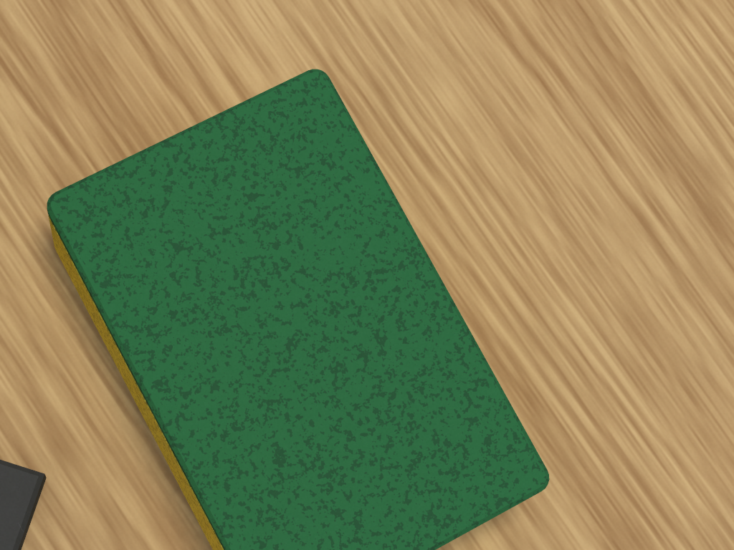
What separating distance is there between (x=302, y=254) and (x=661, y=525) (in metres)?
0.12

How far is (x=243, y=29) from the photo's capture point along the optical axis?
0.49 meters

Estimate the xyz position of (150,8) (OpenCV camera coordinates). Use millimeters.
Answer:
(-57, -70, 488)

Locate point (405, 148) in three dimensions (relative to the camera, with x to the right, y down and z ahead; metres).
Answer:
(0.010, -0.033, 0.488)

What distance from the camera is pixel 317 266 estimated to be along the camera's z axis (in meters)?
0.44

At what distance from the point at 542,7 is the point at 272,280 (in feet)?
0.40

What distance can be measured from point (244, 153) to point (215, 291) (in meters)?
0.03

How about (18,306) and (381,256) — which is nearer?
(381,256)

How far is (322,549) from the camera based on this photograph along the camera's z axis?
422 mm

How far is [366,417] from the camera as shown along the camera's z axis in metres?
0.43

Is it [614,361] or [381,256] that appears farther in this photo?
[614,361]

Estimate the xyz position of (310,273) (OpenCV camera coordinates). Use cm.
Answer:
(-1.3, 0.0, 43.5)

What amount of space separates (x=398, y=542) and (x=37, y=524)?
0.09 meters

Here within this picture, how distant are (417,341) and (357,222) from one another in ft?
0.10

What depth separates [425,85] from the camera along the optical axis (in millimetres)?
492

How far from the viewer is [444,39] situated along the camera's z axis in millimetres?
496

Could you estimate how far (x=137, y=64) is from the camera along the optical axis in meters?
0.48

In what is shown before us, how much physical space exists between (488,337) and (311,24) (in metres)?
0.10

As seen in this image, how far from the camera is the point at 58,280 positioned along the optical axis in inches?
18.47

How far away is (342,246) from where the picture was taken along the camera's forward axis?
438 millimetres

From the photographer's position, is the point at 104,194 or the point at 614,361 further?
the point at 614,361
